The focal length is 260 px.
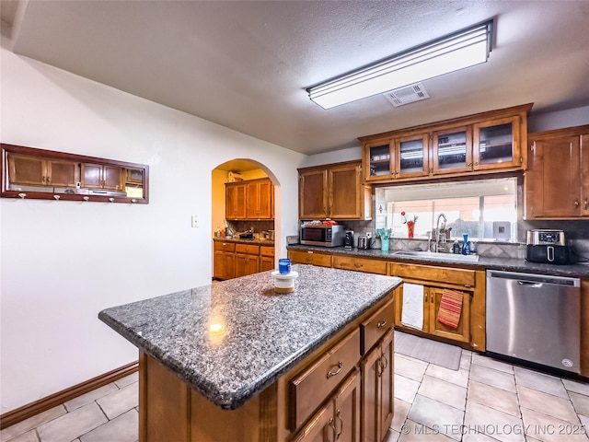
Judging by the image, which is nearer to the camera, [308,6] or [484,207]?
[308,6]

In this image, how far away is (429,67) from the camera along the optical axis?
1699 mm

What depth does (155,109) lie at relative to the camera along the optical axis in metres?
2.34

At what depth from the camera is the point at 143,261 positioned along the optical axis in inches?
88.9

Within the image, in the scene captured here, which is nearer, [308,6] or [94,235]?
[308,6]

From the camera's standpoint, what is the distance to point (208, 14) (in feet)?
4.35

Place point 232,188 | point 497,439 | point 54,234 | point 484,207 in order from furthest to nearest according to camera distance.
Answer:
point 232,188, point 484,207, point 54,234, point 497,439

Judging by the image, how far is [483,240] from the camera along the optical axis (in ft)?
9.55

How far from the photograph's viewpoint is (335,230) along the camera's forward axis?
143 inches

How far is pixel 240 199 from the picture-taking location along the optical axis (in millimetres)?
5305

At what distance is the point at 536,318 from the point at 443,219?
131 centimetres

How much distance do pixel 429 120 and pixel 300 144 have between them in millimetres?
1579

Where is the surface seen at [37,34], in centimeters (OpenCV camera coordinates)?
(-144, -105, 148)

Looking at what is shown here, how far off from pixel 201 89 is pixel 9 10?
42.5 inches

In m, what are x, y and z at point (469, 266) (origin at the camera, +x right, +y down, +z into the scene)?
(1.64, 0.43, 2.48)

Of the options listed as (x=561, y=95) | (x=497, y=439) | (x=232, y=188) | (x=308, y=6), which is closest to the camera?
(x=308, y=6)

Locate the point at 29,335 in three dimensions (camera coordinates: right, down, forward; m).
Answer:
(-1.73, 0.75, 1.72)

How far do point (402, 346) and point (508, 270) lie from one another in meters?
1.19

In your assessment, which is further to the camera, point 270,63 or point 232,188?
point 232,188

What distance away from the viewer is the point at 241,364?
28.0 inches

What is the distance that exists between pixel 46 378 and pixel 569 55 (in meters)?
3.99

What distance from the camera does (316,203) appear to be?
388cm

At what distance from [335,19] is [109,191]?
1960 mm
